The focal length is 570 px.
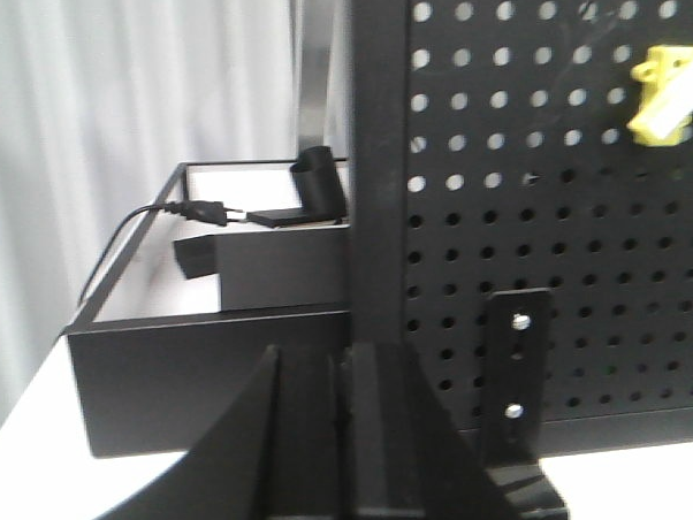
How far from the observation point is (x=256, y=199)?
0.657 meters

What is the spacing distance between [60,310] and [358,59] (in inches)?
37.57

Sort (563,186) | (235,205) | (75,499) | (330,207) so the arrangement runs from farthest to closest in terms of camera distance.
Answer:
(235,205) > (330,207) > (75,499) > (563,186)

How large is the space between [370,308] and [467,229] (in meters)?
0.053

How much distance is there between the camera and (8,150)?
887mm

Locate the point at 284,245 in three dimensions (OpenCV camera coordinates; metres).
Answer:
(-0.032, -0.007, 0.293)

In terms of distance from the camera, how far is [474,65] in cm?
21.4

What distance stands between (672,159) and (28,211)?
3.109 feet

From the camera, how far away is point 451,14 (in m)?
0.207

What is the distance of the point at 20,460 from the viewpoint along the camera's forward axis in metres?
0.293

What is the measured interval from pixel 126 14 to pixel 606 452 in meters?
0.866

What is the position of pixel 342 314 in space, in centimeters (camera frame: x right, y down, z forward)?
(-0.2, 2.7, 28.2)

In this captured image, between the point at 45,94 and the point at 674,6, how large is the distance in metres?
0.890

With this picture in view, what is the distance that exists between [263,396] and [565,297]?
0.197 m

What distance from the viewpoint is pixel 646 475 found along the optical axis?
283 mm

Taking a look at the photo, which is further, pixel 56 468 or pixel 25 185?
pixel 25 185

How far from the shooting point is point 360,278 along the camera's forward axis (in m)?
0.241

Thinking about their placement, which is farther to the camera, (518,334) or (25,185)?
(25,185)

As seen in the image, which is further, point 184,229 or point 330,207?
point 330,207

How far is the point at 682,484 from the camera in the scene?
0.280m

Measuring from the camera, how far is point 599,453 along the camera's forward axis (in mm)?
294

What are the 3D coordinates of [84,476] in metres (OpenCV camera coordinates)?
(-0.128, 0.106, 0.283)

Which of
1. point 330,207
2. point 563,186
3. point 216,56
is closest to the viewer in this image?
point 563,186
